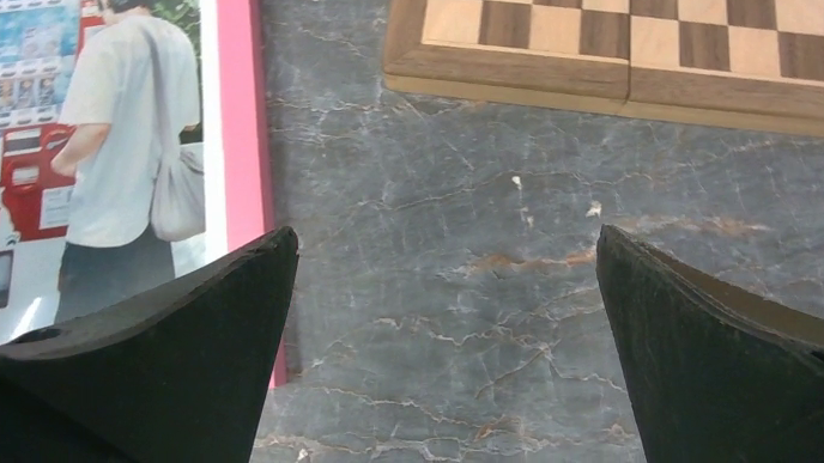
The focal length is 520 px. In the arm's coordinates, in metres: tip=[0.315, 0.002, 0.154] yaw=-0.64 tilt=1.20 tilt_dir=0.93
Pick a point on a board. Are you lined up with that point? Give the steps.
Board: at (640, 2)
Going straight down, the gripper lands at: (444, 290)
Offset right in the picture ≈ 0.117 m
Offset up in the picture ≈ 0.167 m
Picture right, in the arm's axes = (cos(yaw), sin(yaw)) = (cos(-0.64), sin(-0.64)) = (0.802, -0.597)
Picture up, in the arm's axes = (-sin(yaw), cos(yaw)) = (0.597, 0.802)
Move = offset right × picture right + offset up × picture up = 0.117 × (0.802, -0.597) + 0.167 × (0.597, 0.802) = (0.194, 0.064) m
Target = tip + move = (0.315, 0.002) + (0.194, 0.064) = (0.509, 0.066) m
Distance to move = √(0.194² + 0.064²) = 0.204 m
Lined up (within 0.02 m)? 0.204 ≥ 0.02, so no
